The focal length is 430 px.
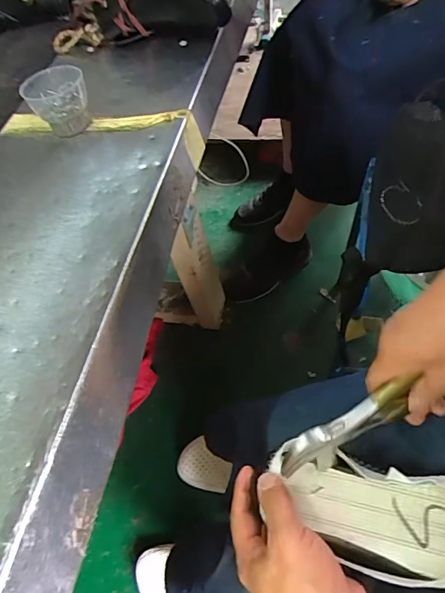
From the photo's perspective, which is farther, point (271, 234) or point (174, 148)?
point (271, 234)

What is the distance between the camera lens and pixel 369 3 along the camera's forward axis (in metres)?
0.782

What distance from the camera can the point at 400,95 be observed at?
829mm

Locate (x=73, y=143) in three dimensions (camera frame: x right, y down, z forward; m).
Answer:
(-0.160, -0.164, 0.463)

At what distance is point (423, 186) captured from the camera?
581 mm

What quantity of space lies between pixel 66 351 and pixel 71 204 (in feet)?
0.509

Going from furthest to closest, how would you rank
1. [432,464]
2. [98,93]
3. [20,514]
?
[98,93]
[432,464]
[20,514]

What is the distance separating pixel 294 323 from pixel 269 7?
1.361 meters

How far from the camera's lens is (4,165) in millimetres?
448

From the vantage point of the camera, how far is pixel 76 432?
0.948ft

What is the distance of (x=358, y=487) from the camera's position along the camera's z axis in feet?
1.129

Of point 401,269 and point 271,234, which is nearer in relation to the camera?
point 401,269

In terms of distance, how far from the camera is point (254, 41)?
159.4cm

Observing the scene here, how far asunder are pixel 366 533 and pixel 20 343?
0.993ft

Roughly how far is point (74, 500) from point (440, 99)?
92.9 cm

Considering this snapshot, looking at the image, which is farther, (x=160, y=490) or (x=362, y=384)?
(x=160, y=490)

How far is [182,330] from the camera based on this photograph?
42.75 inches

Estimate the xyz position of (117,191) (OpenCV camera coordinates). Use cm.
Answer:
(-9.9, -9.8, 40.4)

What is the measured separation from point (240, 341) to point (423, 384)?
0.762 metres

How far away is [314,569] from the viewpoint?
11.09 inches

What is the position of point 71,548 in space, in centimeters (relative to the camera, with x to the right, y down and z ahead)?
(-9.4, 15.7, 27.0)

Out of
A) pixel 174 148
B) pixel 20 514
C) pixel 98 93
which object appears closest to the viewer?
pixel 20 514

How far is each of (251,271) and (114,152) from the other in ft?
2.500
